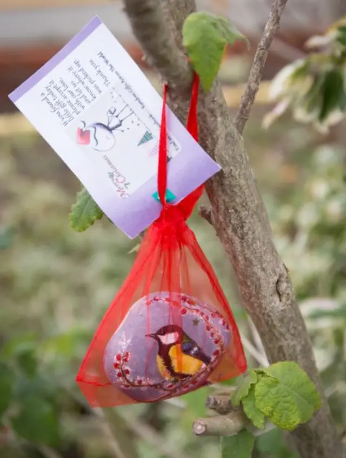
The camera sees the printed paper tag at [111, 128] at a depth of 37.2 cm.
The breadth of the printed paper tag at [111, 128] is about 5.7 cm.
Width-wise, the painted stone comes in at 6.8 cm.
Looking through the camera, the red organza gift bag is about 39.0 cm away.
